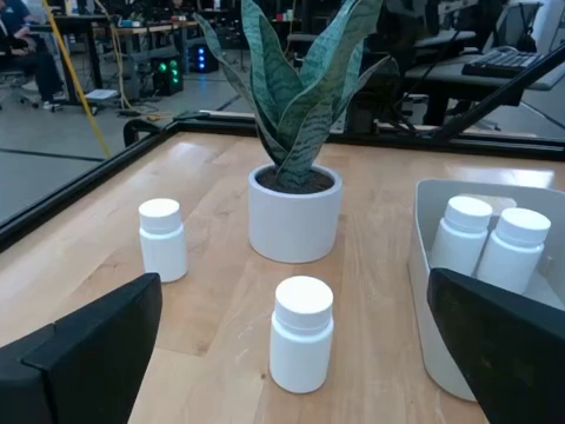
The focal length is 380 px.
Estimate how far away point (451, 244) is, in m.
0.344
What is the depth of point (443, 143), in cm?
69.3
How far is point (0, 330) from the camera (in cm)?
30.5
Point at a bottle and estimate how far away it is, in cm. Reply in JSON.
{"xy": [303, 316], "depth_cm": 22.7}
